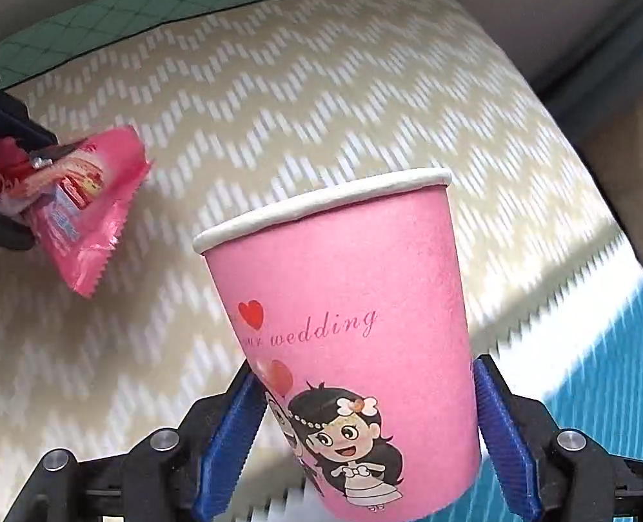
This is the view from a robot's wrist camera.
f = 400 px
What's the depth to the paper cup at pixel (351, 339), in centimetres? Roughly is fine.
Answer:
8 cm
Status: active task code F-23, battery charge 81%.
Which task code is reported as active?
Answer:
The active task code is F-23.
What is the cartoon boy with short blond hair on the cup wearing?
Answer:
The clearly visible cartoon figure on the cup is in fact a girl with long black hair, and she is wearing a white dress.
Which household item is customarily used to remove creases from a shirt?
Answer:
A clothes iron.
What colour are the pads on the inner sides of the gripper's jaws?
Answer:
The pads are blue.
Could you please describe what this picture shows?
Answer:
The picture shows a gripper holding a decorated paper cup above a woven, patterned surface, with a small shiny wrapped packet held in a dark object at the left.
